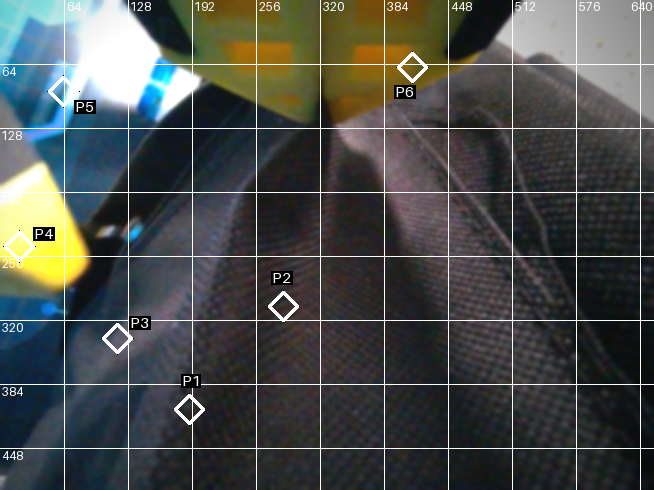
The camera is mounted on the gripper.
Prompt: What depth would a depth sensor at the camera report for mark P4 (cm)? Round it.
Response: Around 13 centimetres.

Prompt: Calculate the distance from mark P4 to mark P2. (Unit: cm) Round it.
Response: 10 centimetres or so.

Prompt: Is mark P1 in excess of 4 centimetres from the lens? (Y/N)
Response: Y.

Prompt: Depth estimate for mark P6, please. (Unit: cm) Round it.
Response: Estimated at 7 centimetres.

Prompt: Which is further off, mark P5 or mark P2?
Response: Mark P5 is the more distant one.

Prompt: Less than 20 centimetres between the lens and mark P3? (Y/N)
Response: Y.

